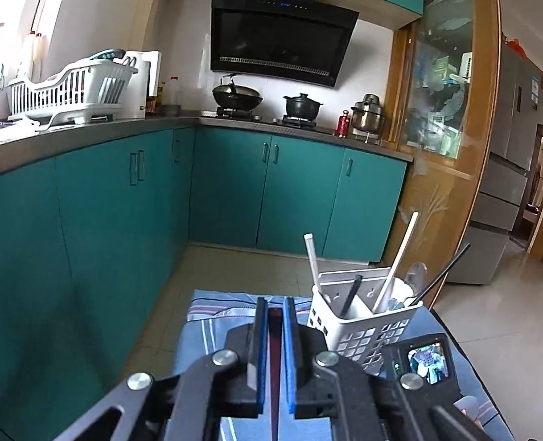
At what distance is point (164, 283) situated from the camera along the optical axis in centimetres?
120.7

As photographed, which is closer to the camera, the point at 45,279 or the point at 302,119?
the point at 45,279

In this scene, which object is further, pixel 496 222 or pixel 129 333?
pixel 496 222

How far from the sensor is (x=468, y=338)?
113.6cm

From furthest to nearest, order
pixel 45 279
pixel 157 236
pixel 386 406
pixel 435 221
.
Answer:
pixel 435 221, pixel 157 236, pixel 45 279, pixel 386 406

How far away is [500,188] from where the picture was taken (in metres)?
1.38

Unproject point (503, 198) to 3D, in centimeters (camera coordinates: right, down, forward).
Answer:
(161.2, -18.5, 140.1)

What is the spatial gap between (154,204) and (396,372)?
0.97 meters

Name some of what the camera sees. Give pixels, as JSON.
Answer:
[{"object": "dark red chopstick", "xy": [274, 398]}, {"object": "white holder", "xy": [363, 317]}]

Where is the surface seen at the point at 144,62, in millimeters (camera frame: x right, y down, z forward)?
(-452, -572, 784)

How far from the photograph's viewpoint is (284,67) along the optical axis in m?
1.70

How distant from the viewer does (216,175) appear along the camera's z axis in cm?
152.3

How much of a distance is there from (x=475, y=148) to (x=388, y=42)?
1310 millimetres

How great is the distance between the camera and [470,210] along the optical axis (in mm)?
973

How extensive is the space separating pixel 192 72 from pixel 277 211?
1.19 metres

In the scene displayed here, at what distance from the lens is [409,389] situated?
2.30 inches

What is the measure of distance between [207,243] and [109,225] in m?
1.04

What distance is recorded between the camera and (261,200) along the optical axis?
1.58 metres
